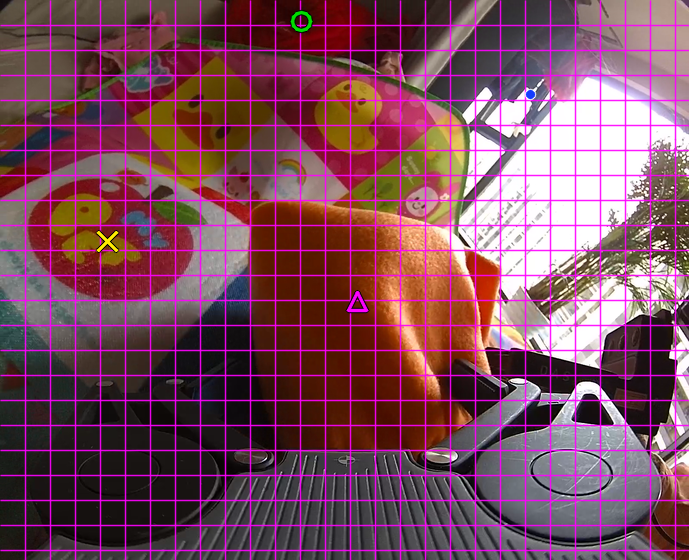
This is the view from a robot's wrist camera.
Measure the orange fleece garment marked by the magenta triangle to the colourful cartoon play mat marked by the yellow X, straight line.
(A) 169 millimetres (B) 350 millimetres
A
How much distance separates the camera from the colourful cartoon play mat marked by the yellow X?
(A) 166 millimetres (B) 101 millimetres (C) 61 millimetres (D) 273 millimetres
A
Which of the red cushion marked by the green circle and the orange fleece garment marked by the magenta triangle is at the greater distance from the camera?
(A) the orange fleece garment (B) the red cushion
B
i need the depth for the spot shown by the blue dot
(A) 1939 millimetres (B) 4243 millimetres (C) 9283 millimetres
A
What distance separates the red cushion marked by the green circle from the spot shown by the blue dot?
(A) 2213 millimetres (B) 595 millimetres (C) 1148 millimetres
A
